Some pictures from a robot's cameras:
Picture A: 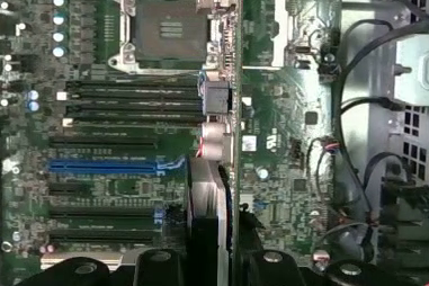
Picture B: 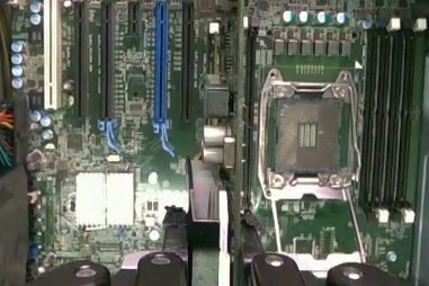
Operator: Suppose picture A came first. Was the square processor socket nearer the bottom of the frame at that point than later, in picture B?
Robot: No.
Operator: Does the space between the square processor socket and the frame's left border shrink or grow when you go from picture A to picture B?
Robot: Grow.
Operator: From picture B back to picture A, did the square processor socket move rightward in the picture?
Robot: No.
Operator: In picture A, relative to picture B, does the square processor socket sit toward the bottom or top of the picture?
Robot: Top.
